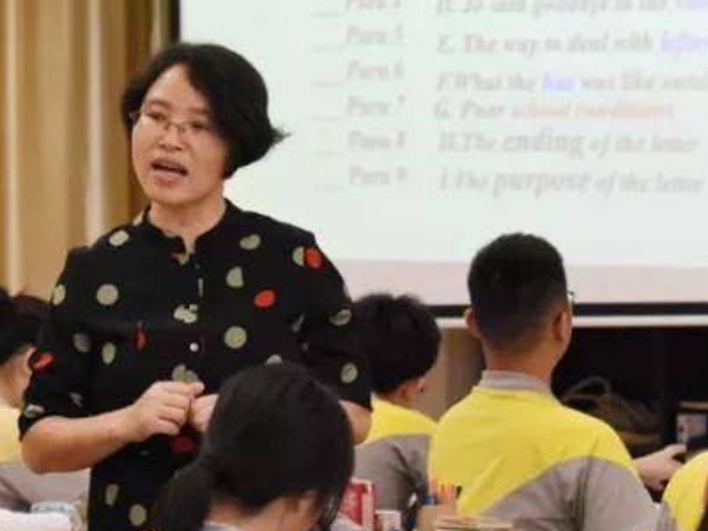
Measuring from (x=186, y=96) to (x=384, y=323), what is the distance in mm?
3667

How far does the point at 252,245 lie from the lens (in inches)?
264

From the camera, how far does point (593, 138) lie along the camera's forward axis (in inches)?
511

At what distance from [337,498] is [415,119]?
721cm

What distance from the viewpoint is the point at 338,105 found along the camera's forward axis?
43.0 feet

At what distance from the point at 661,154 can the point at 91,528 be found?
6.34 meters

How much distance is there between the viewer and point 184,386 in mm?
6374

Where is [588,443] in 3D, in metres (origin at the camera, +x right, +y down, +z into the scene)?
(0.46, 0.35, 8.45)

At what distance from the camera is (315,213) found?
13.2m

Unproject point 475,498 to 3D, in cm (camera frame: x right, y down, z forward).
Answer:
(24, 47, 858)

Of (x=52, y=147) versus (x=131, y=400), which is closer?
(x=131, y=400)

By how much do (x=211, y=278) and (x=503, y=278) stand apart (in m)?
2.03

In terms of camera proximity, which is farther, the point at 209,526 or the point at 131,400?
the point at 131,400

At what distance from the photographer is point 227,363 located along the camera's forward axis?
660 centimetres

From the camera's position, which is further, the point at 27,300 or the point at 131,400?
the point at 27,300

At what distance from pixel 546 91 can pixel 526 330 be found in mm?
4408

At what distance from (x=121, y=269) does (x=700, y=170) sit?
636 centimetres

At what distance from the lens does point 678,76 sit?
42.4ft

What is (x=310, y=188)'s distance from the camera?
1318 centimetres

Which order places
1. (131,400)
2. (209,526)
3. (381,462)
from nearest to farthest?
(209,526) → (131,400) → (381,462)

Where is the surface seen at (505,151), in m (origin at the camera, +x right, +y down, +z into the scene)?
(0.46, -0.35, 13.03)

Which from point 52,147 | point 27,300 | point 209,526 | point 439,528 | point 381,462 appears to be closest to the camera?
point 209,526

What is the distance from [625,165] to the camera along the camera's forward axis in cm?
1295
